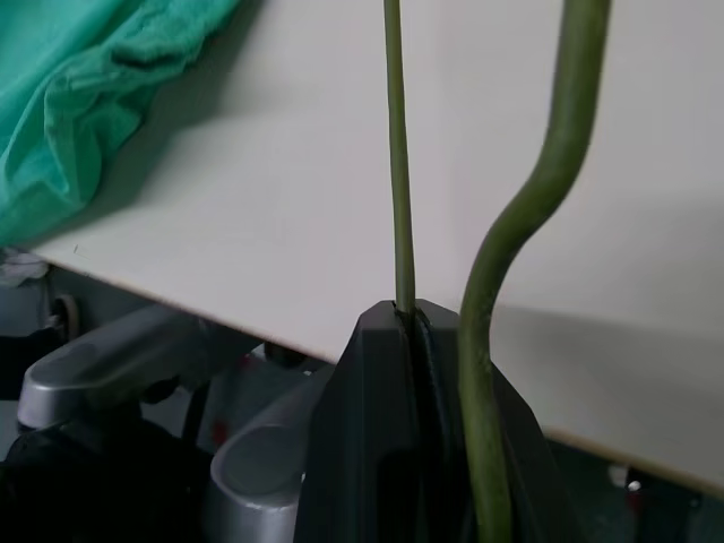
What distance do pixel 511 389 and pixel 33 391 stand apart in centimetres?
44.8

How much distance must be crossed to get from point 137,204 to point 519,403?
0.202 m

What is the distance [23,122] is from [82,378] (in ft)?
0.882

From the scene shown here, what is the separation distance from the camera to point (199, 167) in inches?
7.68

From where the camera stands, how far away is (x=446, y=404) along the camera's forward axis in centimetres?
6.3

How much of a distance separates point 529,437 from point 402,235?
0.046m

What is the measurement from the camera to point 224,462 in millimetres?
303

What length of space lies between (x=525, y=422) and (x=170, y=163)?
193 mm

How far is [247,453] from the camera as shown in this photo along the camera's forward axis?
30.8cm

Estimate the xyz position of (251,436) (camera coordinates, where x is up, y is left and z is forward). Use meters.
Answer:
(-0.118, 0.076, 0.317)

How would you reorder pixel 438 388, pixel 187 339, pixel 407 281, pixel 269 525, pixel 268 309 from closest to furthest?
pixel 438 388 < pixel 407 281 < pixel 268 309 < pixel 269 525 < pixel 187 339

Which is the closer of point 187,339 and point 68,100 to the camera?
point 68,100

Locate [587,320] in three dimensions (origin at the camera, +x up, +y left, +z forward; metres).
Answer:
(-0.012, -0.055, 0.107)

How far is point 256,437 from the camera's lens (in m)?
0.317

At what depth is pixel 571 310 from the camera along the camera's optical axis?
0.355ft

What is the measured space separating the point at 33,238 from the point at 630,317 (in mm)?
281

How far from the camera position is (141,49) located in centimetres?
18.3

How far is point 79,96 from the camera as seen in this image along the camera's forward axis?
18.7 cm

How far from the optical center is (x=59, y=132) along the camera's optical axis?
0.622ft

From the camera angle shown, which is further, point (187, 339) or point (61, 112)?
point (187, 339)

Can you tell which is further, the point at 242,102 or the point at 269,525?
the point at 269,525

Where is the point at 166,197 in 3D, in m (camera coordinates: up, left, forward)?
(0.034, 0.088, 0.203)

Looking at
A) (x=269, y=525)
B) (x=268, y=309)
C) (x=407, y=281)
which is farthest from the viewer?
(x=269, y=525)
